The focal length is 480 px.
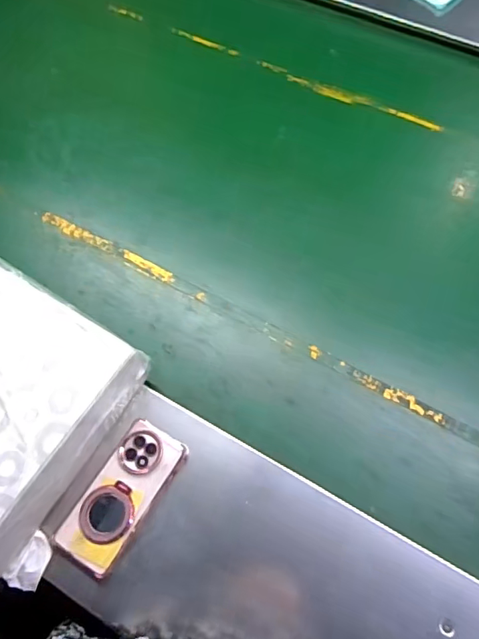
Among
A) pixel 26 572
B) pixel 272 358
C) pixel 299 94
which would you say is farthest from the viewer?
pixel 299 94

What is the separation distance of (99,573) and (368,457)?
0.34m

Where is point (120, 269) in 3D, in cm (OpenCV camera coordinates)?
(-17.7, -7.6, 73.2)

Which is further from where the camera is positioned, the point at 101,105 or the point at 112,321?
the point at 101,105

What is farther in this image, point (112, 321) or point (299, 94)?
point (299, 94)

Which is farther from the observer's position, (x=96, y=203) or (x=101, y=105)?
(x=101, y=105)

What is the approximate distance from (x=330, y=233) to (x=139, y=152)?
34.9 cm

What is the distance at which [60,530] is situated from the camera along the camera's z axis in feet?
1.85

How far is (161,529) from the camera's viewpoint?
57.0cm

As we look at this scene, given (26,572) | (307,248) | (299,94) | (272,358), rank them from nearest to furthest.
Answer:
(26,572) → (272,358) → (307,248) → (299,94)

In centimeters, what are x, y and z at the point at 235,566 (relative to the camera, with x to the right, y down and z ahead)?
(-0.4, 29.7, 59.0)

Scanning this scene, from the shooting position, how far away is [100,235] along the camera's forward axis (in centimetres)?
76.5

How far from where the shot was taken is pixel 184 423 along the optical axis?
0.61 meters

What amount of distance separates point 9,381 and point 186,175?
41.3 cm

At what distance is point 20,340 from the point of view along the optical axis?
1.921 feet

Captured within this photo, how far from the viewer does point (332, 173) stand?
31.30 inches

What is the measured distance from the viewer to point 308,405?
637mm

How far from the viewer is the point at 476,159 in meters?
0.79

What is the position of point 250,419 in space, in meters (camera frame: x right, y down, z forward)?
(0.015, 0.130, 0.637)

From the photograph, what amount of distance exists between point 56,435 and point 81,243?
335 millimetres

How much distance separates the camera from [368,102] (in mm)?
835

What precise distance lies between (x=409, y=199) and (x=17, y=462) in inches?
26.47

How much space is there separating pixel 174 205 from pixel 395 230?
13.81 inches
